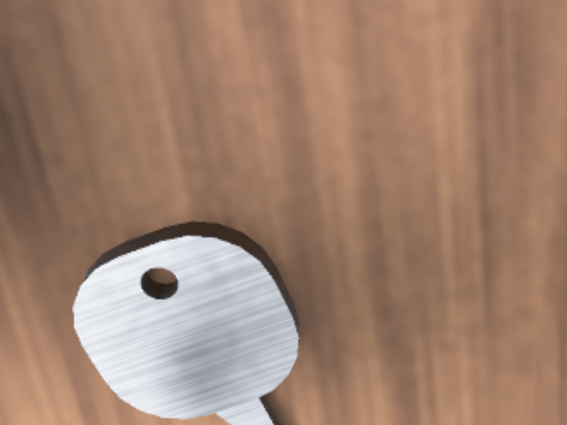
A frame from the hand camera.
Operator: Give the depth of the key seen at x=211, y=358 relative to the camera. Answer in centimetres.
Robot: 9.8 cm.
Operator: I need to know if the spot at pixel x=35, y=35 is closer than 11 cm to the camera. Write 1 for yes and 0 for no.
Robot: 1
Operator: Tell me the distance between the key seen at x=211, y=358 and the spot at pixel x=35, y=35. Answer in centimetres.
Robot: 3.9 cm.
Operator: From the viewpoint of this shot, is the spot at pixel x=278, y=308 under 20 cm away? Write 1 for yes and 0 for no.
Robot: 1
